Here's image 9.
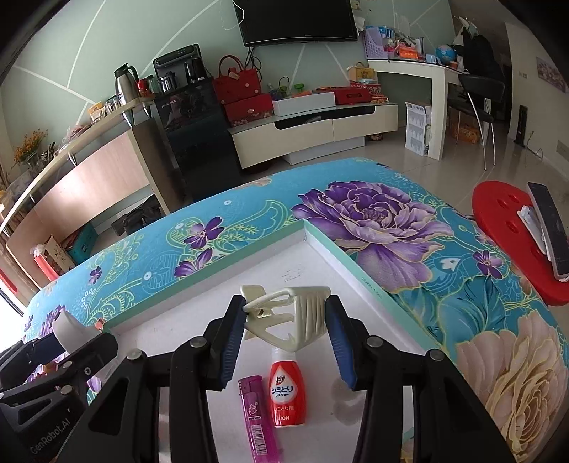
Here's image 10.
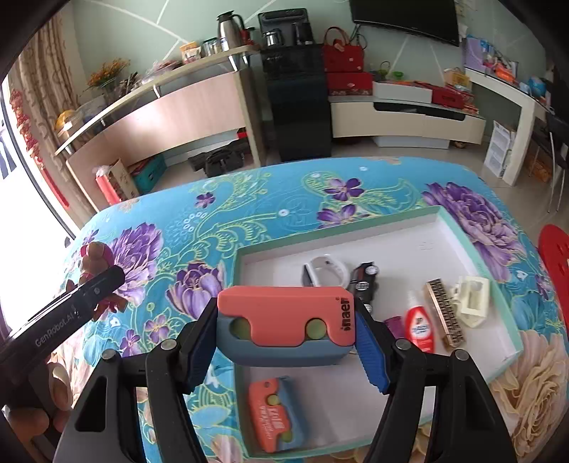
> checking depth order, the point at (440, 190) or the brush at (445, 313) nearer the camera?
Looks like the brush at (445, 313).
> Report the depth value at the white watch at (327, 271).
It's 0.253 m away.
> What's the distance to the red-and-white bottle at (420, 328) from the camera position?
0.167 m or so.
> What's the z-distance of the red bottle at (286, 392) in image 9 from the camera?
0.129 m.
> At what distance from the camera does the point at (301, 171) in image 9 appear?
Estimated at 0.385 m.
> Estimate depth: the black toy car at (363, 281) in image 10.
The black toy car at (363, 281) in image 10 sits about 0.202 m away.
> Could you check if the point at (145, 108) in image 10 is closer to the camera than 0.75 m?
Nope.
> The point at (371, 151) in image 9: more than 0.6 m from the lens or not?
Yep.
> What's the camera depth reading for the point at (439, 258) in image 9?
0.199 m from the camera.
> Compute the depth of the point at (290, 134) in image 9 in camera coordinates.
I'd say 1.202 m.
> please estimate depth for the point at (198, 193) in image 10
It's roughly 0.402 m from the lens.
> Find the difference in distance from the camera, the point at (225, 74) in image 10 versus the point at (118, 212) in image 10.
The point at (225, 74) in image 10 is 0.540 m farther back.
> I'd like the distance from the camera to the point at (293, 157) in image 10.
The point at (293, 157) in image 10 sits about 1.266 m away.
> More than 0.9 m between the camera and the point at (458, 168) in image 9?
Yep.
